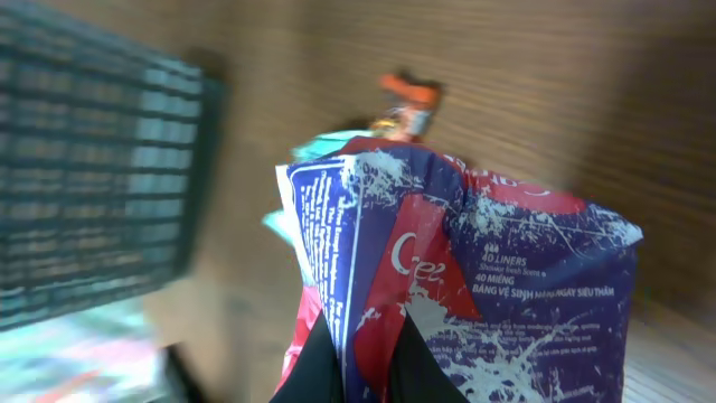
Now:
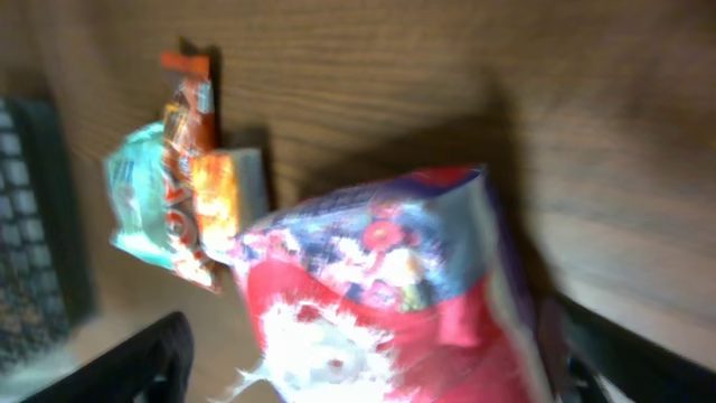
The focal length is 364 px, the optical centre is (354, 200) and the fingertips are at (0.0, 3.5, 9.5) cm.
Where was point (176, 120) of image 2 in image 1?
[385, 133]
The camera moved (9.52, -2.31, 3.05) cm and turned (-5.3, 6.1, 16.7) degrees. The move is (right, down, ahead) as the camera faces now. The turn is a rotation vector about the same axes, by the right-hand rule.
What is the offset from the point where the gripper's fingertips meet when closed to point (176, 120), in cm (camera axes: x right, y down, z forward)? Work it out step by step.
In image 1: (385, 133)
Lens distortion: small
Corrected for the turn = (385, 133) rotated by (5.3, -6.1, -16.7) degrees = (321, 97)
Shift in x = 321 - 176 = 145 px
Pixels from centre = 321 - 354 = -33 px
Depth = (focal length * move right - pixels from centre * move ahead) / shift = (364 * 9.52 - (-33) * 3.05) / 145 = (3465.28 - (-100.65)) / 145 = 3565.93 / 145 = 24.6 cm
Right of the camera: about -12.2 cm
Down from the camera: about -5.4 cm
From the fingertips = (right, down, depth) - fingertips = (-12.2, -5.4, 24.6) - (0.0, 3.5, 9.5) = (-12.2, -8.9, 15.1) cm
Between the fingers? no
